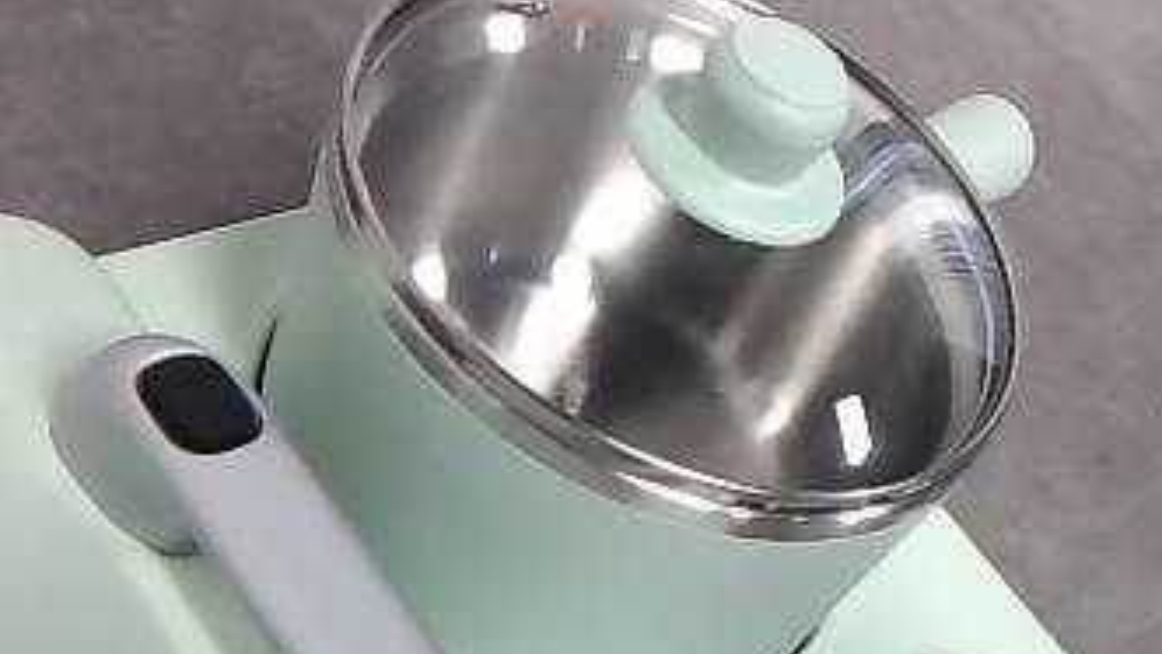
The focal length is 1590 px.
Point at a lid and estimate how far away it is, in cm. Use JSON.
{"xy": [666, 232], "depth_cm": 32.0}
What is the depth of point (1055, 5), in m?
0.779
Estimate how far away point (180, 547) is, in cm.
29.5
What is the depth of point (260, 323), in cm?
38.4
